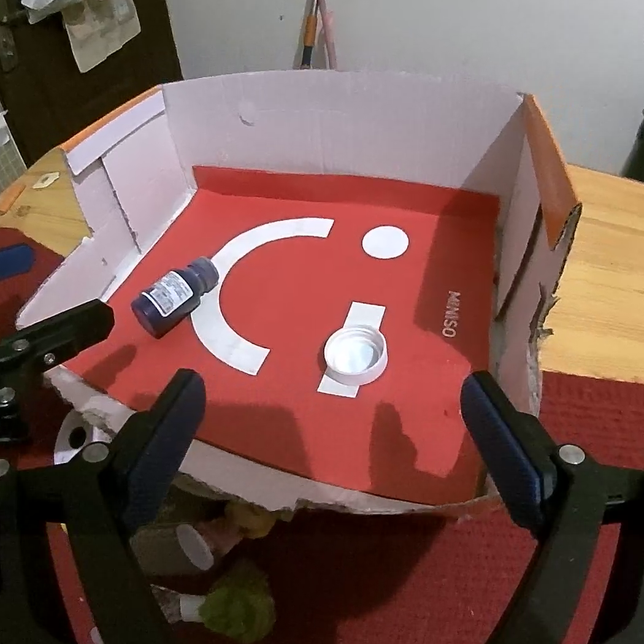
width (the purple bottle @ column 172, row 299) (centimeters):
2.8
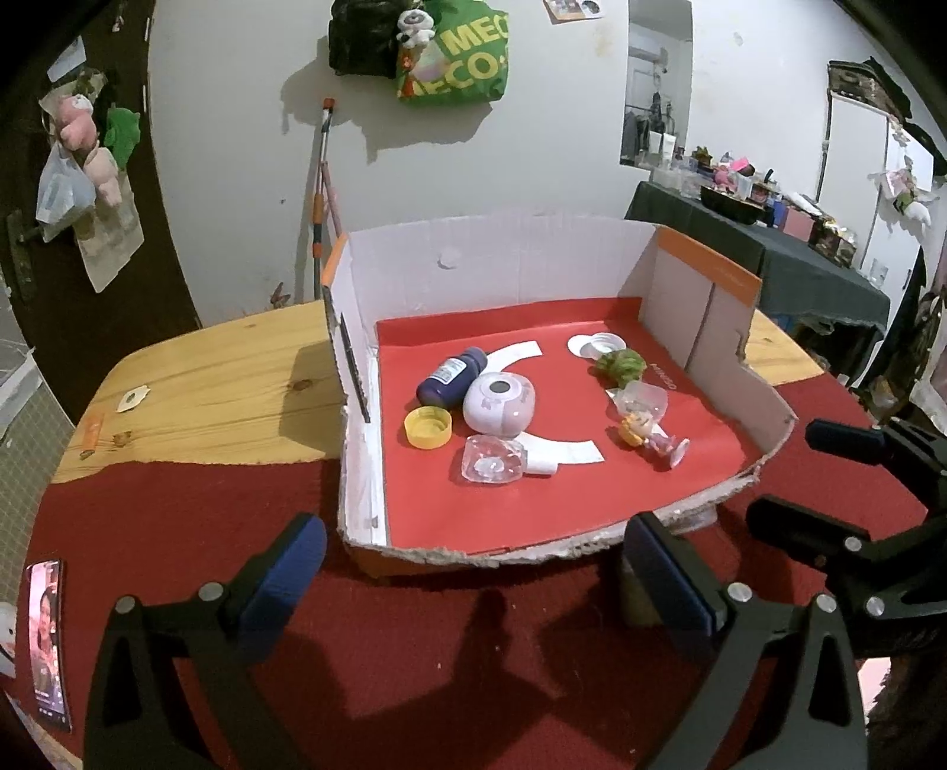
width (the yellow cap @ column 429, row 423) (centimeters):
3.0
